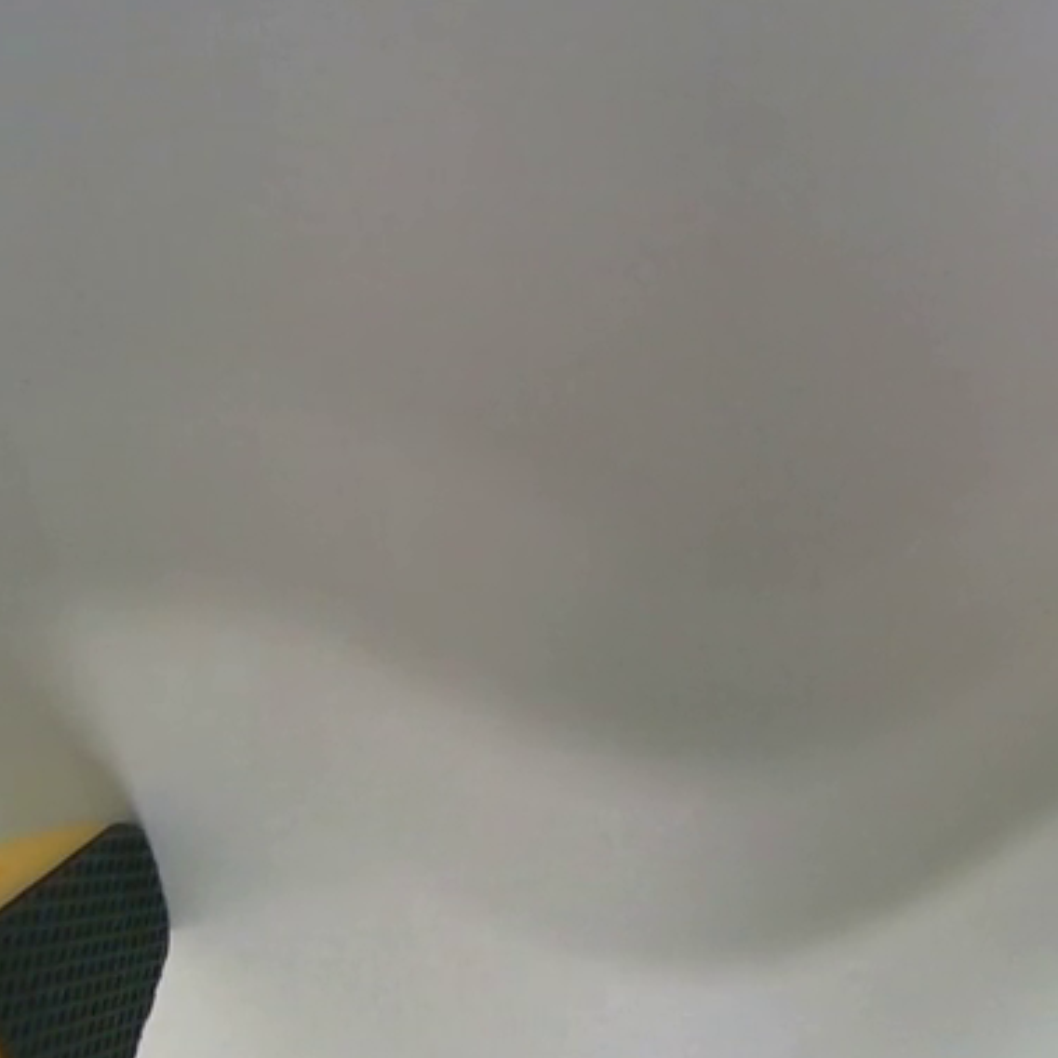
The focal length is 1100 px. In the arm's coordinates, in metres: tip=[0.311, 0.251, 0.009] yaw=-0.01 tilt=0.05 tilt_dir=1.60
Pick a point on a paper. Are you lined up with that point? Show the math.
Paper: pixel (662, 877)
Going straight down, the gripper lands at: (666, 875)
Gap right in the picture ~ 0.000 m
Gap up in the picture ~ 0.000 m
Picture right, in the arm's axes = (cos(yaw), sin(yaw)) = (cos(-0.01), sin(-0.01)) = (1.000, -0.010)
Picture up, in the arm's axes = (-sin(yaw), cos(yaw)) = (0.010, 1.000)
Move = gap right * picture right + gap up * picture up = 0.000 * (1.000, -0.010) + 0.000 * (0.010, 1.000) = (0.000, 0.000) m
New position = tip + move = (0.311, 0.251) + (0.000, 0.000) = (0.311, 0.251) m
Distance to move = sqrt(0.000**2 + 0.000**2) = 0.000 m
Lined up (within 0.02 m)? 0.000 < 0.02, so yes
